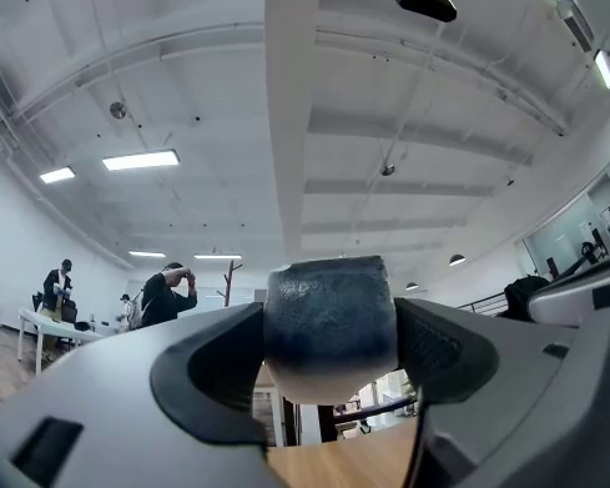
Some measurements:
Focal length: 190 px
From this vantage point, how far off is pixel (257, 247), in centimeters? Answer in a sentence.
Relative to the camera, pixel (257, 247) sits at a depth of 617.4 cm.
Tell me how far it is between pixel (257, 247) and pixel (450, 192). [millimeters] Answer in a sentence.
The direct distance between pixel (257, 247) and pixel (450, 192) works out to 5863 mm.
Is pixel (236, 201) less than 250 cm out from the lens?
Nope
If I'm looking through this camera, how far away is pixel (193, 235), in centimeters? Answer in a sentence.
The distance between the lens and pixel (193, 235) is 539.2 cm.
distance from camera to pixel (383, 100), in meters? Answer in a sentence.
Pixel (383, 100) sits 1.980 m from the camera.
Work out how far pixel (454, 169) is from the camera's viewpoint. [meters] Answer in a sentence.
The depth of pixel (454, 169) is 3.153 m.
